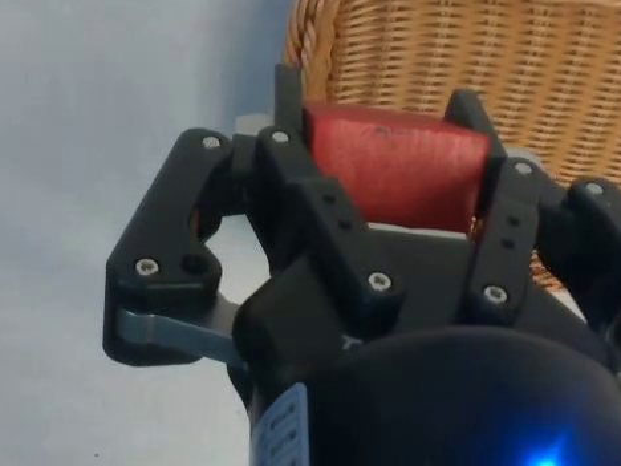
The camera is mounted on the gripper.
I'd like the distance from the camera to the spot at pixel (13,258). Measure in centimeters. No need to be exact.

51

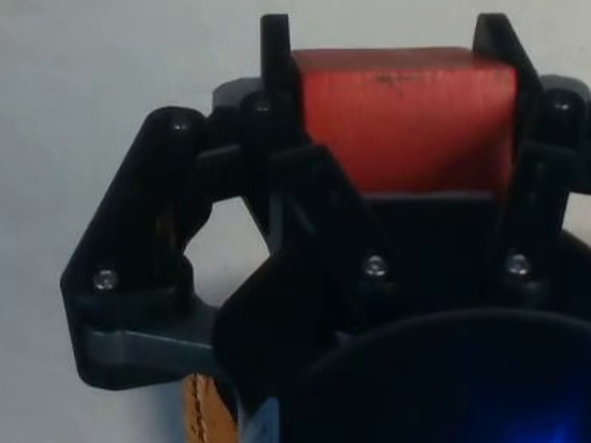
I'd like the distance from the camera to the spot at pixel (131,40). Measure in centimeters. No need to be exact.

50

